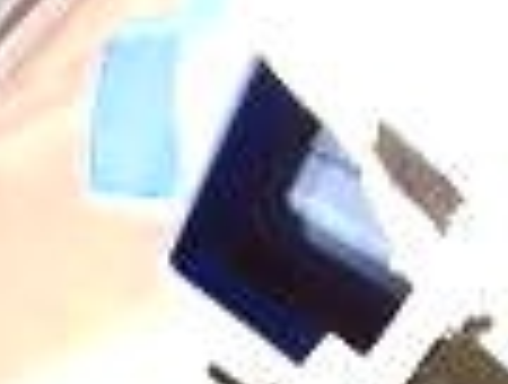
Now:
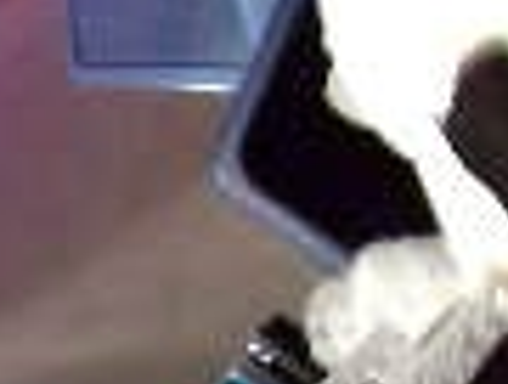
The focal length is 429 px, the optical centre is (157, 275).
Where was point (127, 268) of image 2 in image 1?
[114, 360]
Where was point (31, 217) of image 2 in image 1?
[33, 309]
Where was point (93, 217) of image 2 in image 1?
[89, 314]
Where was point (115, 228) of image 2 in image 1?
[107, 325]
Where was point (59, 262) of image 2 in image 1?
[54, 351]
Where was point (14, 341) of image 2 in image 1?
out of view
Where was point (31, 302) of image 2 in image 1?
out of view
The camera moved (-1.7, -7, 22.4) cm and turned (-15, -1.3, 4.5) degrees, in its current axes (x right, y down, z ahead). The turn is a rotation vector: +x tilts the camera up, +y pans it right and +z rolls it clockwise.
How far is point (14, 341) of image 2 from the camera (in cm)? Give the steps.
Match in image 1: out of view, so can't triangulate
Depth ≈ 212.9 cm
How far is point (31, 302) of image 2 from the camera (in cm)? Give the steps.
Match in image 1: out of view, so can't triangulate
Depth ≈ 191.6 cm
